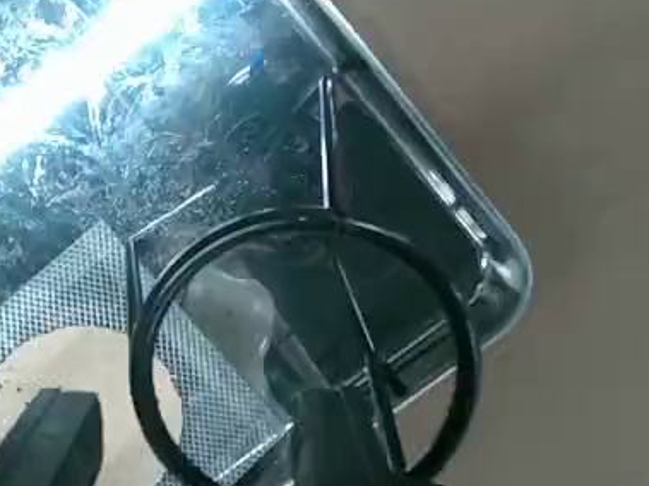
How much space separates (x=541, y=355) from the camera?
29.8 cm

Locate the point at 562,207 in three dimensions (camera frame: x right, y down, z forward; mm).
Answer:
(95, -15, 280)

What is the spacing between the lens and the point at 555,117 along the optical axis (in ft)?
0.89

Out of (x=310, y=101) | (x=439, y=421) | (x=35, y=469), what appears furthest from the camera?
(x=439, y=421)

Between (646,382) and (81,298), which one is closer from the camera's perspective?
(81,298)

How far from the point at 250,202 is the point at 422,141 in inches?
2.82

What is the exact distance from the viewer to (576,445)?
12.25 inches

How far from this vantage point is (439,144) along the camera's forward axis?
0.26 meters

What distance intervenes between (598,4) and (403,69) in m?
0.08

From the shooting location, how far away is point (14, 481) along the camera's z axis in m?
0.10

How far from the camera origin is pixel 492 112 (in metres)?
0.27

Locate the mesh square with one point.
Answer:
(57, 351)

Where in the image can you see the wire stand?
(464, 373)

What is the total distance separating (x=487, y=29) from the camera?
0.26 metres

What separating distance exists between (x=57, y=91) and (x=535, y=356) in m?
0.23

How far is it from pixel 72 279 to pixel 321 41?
13.9cm

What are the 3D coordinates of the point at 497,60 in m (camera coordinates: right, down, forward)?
(0.066, -0.071, 0.261)

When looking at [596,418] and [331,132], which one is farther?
[596,418]

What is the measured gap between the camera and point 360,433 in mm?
120
